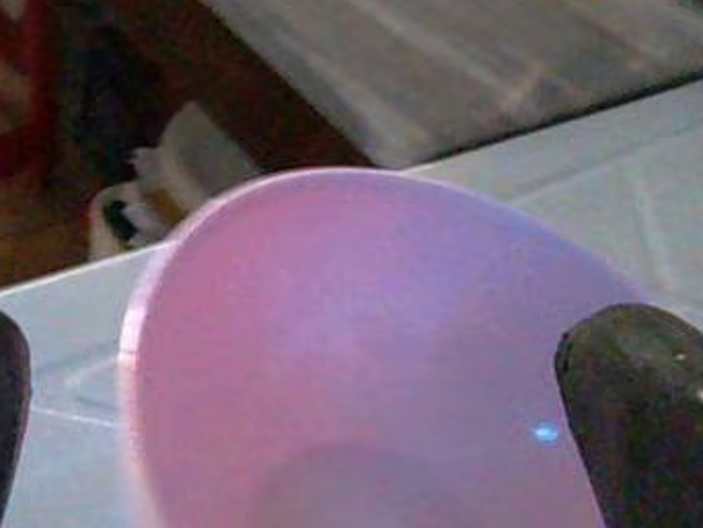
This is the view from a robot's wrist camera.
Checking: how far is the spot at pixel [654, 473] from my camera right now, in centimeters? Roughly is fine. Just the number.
8
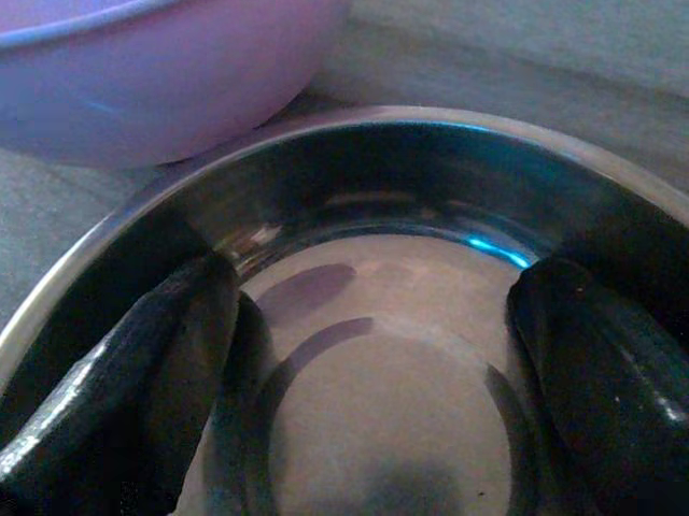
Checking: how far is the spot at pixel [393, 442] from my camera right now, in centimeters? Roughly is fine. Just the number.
9
